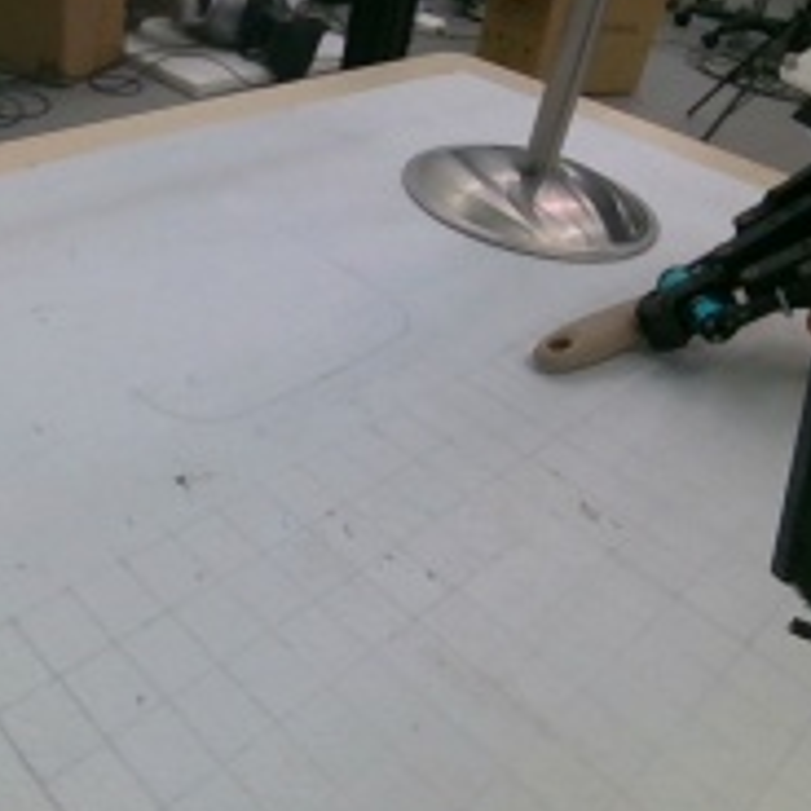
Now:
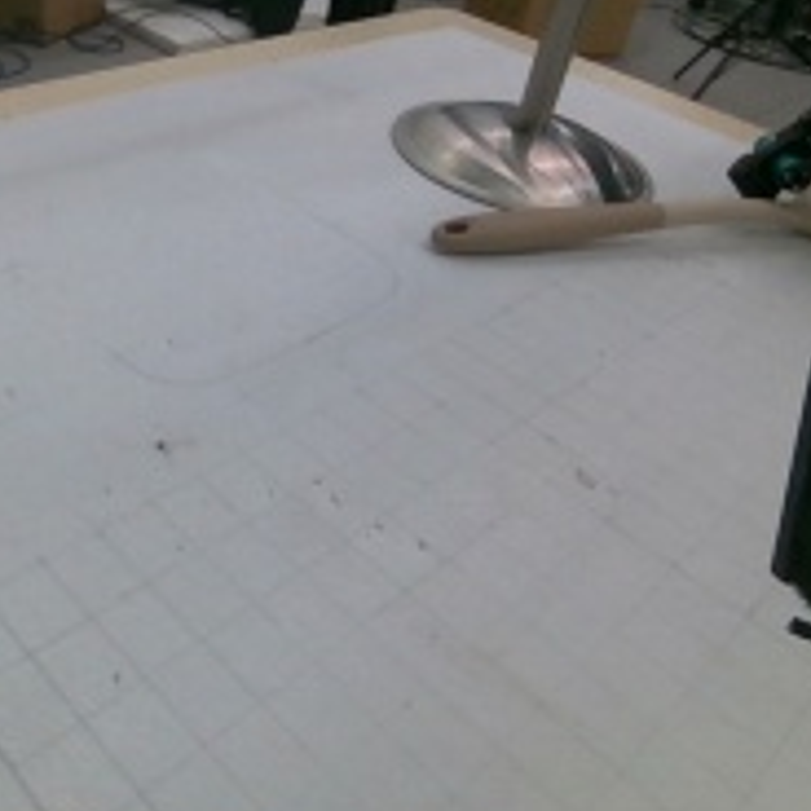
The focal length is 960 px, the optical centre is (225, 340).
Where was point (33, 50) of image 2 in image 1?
[53, 92]
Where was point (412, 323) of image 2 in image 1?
[422, 362]
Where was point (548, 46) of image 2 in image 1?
[554, 92]
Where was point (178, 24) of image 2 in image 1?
[195, 65]
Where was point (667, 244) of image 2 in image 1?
hidden
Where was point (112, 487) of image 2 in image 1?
[134, 519]
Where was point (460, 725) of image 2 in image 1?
[467, 746]
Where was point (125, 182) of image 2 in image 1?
[146, 227]
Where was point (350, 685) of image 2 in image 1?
[361, 708]
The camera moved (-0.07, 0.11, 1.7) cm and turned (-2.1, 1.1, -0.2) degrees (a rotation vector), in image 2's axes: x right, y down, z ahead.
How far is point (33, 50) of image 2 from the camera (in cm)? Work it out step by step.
Match in image 1: (53, 92)
Lens distortion: small
With the camera's turn undone = (53, 92) rotated by (2.1, -1.1, 0.2) degrees = (33, 52)
Parallax in y = 52 - 50 = 2 px, too small to triangulate
Estimated depth ~ 237.7 cm
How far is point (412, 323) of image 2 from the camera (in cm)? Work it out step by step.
Match in image 1: (422, 362)
Lens distortion: small
With the camera's turn undone = (422, 362) rotated by (2.1, -1.1, 0.2) degrees = (403, 327)
Parallax in x = 403 - 412 = -9 px, too small to triangulate
Estimated depth ~ 40.7 cm
